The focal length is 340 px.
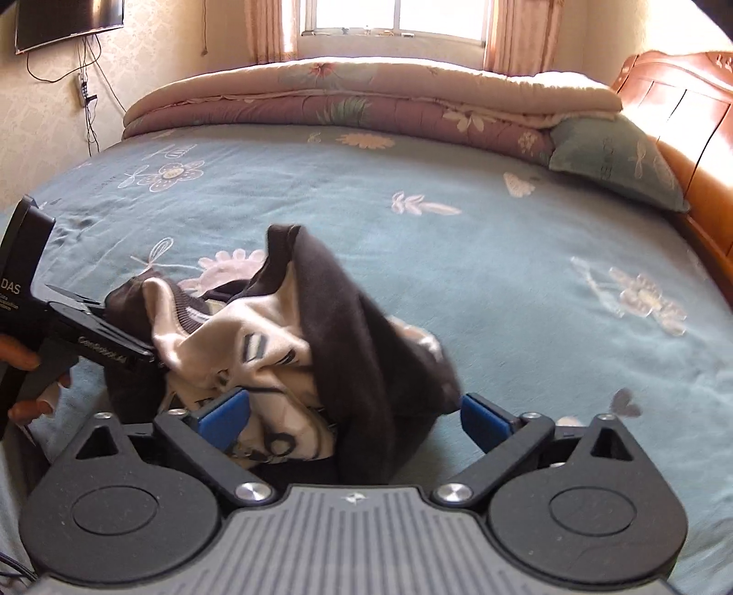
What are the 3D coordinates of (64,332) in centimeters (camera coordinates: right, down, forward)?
(-17.2, 1.1, 14.6)

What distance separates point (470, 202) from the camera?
43.3 centimetres

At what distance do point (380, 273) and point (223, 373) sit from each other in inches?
7.74

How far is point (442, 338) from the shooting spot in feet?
0.88

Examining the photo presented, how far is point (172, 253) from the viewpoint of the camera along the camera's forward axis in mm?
366

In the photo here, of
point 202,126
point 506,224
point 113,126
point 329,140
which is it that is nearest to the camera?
point 506,224

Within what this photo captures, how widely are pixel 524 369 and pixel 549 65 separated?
236.0cm

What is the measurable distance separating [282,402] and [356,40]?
8.443ft

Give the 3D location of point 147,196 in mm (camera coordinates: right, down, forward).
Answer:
(-365, -208, 493)

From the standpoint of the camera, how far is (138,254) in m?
0.37

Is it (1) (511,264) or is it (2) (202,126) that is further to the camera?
(2) (202,126)

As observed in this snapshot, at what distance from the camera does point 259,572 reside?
38 mm

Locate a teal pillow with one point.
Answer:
[609, 156]

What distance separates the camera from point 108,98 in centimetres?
130.8

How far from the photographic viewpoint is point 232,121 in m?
0.84

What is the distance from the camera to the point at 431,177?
48.9 centimetres

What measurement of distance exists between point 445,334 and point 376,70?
731mm

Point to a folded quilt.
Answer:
[366,96]

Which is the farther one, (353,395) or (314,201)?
(314,201)
